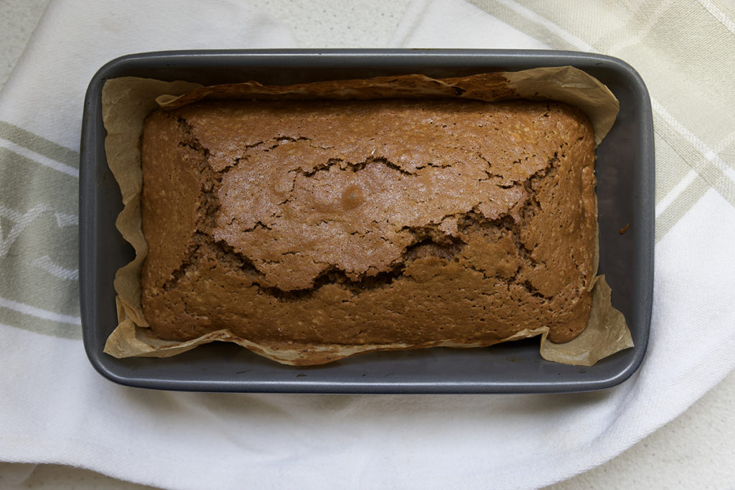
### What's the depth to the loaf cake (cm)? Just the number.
30.2

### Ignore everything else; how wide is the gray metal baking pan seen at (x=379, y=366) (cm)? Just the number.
14.9

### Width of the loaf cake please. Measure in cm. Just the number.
10.9

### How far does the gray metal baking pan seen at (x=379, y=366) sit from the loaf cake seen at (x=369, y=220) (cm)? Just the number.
6.9

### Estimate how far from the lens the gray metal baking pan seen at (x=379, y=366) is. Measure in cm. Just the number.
32.1

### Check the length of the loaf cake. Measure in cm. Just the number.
19.8

